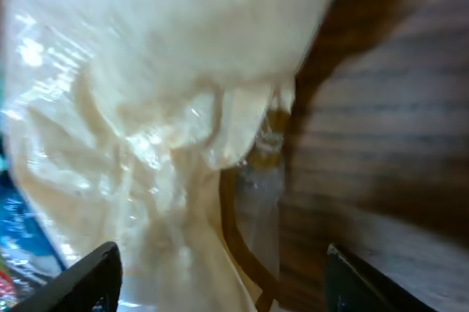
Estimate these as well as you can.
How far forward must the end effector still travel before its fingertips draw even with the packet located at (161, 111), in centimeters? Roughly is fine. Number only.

3

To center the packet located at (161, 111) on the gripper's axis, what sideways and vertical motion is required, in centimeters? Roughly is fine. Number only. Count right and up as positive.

[-2, 4]

